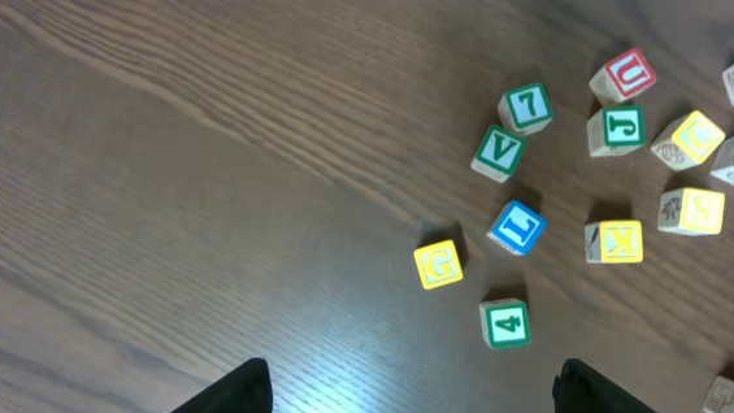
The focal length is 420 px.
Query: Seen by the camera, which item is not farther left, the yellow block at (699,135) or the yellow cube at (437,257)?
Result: the yellow block
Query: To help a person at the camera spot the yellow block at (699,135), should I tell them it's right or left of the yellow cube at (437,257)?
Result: right
